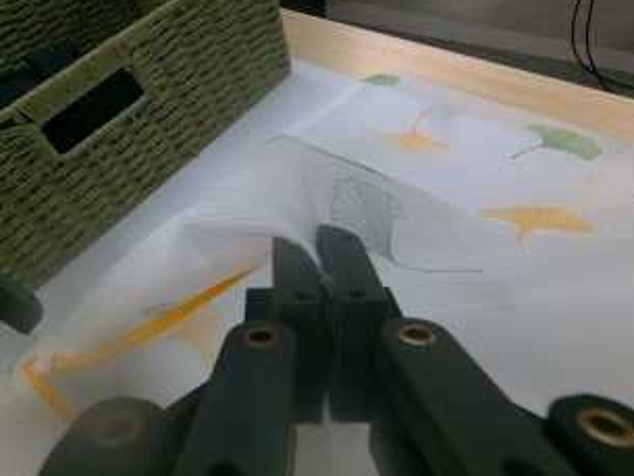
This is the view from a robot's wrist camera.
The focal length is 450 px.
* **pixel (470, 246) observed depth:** 30 cm
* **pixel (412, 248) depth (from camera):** 31 cm
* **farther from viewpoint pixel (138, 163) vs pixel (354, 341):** Pixel (138, 163)
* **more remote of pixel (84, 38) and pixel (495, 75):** Pixel (84, 38)
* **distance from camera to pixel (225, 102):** 40 cm
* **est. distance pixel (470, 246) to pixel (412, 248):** 4 cm
